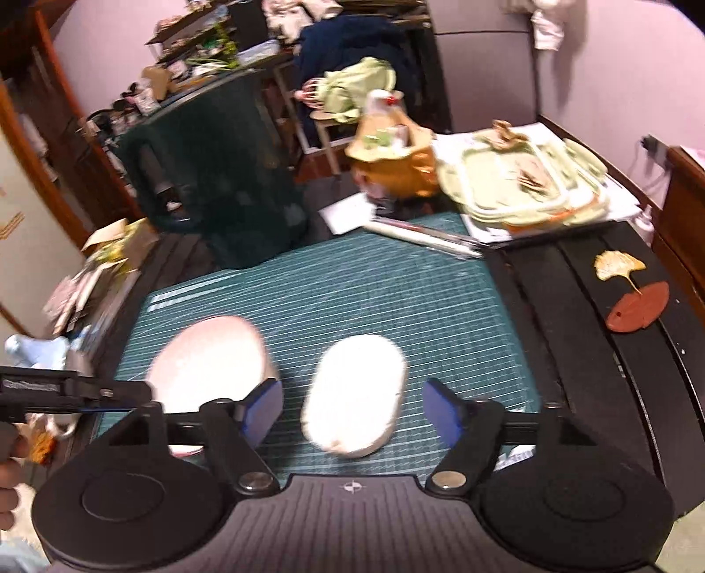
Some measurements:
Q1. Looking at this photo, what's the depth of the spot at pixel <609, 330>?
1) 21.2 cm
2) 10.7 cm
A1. 1

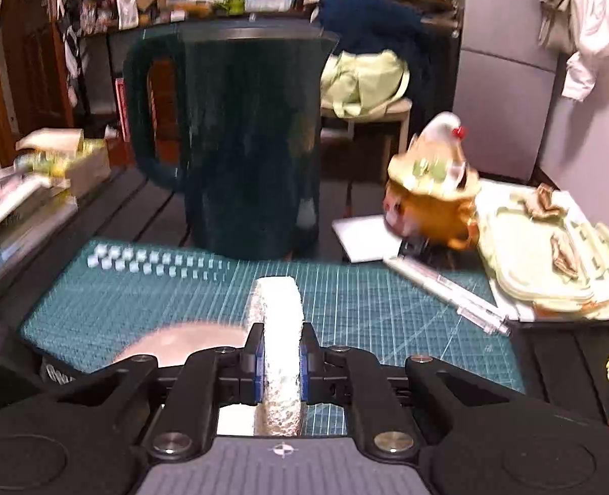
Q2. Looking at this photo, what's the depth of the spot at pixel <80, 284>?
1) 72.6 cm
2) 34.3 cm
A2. 2

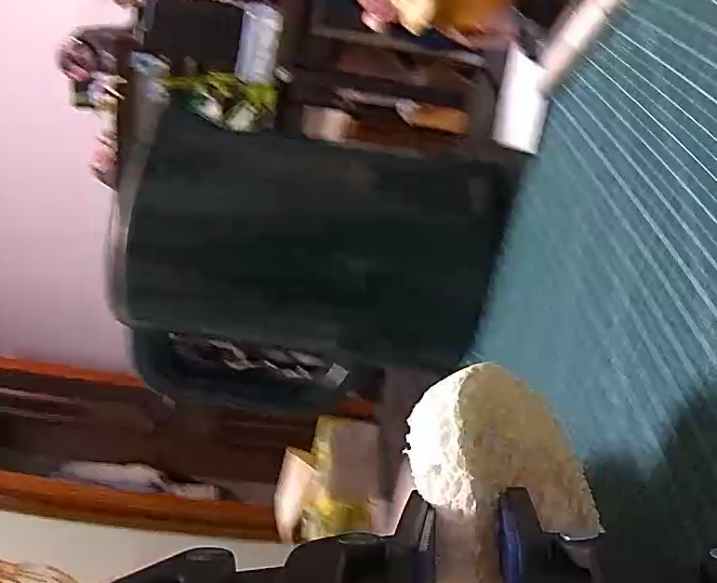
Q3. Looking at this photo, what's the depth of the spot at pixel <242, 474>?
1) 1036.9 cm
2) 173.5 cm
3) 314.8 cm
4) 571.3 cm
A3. 3

